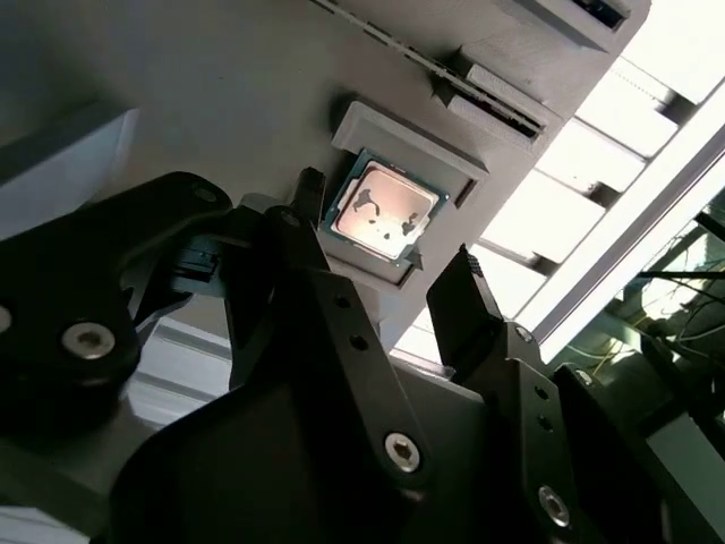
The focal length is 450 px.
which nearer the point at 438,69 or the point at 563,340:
The point at 438,69
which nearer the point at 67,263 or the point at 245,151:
The point at 67,263
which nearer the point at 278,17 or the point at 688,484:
The point at 278,17
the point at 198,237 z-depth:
9.6 cm
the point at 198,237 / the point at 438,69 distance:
8.5 cm
